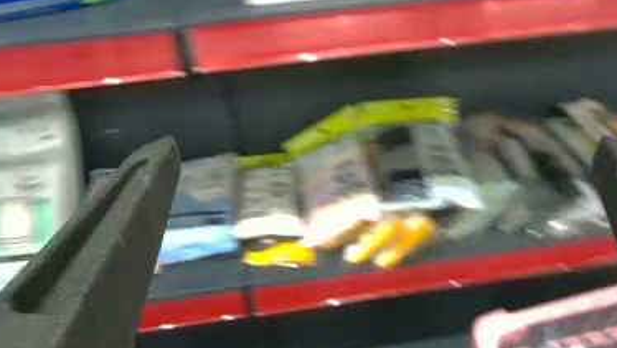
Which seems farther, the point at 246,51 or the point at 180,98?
the point at 180,98

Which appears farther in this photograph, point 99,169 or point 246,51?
point 99,169

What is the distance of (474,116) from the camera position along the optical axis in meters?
0.95

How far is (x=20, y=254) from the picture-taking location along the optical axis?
0.81 m

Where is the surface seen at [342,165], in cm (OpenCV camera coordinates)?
(5.3, -1.2, 85.8)

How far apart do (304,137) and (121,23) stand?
472mm

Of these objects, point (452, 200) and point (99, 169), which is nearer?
point (452, 200)

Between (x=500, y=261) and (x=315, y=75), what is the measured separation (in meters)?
0.43

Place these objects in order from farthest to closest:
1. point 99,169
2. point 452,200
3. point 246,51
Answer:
point 99,169
point 452,200
point 246,51

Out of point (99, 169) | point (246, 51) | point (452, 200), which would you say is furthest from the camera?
point (99, 169)

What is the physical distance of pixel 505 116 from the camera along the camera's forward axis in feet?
3.20

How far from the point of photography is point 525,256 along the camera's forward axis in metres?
0.80

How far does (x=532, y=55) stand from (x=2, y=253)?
0.90 metres

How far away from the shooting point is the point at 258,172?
928 millimetres

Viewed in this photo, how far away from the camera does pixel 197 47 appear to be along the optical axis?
1.640 feet

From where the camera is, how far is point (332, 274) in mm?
799

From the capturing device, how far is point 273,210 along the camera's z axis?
83.7cm

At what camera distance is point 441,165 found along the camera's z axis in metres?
0.79

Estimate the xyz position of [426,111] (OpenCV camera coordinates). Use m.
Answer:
(0.197, -0.104, 0.896)

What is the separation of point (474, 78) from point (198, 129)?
19.61 inches

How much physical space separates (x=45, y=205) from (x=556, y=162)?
31.63 inches

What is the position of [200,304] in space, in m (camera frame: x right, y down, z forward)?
(-0.159, 0.193, 0.802)

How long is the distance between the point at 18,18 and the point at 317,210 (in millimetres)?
459
